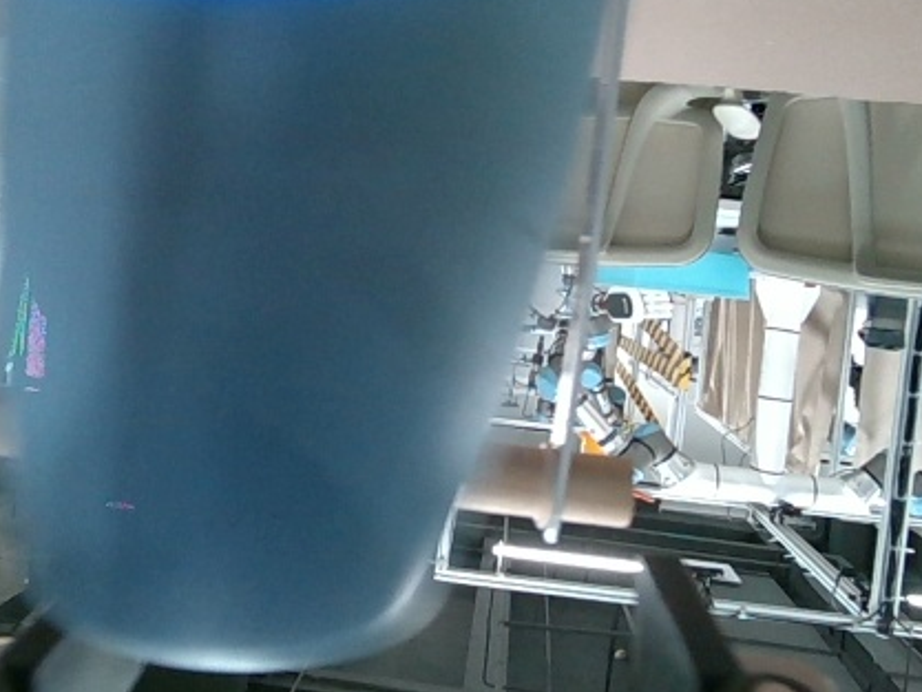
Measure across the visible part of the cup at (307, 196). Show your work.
Physical size ≈ 6.1 cm
Edges: (7, 182), (554, 208)
Size in pixels = √((554 - 7)² + (208 - 182)²) = 548 px
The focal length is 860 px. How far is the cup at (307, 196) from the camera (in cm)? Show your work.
Depth = focal length · physical size / size in pixels = 860 · 6.1 / 548 = 9.6 cm
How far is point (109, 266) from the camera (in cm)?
8.8
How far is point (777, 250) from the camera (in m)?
1.072
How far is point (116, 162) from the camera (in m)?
0.084
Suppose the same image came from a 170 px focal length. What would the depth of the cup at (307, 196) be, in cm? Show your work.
Depth = focal length · physical size / size in pixels = 170 · 6.1 / 548 = 1.9 cm
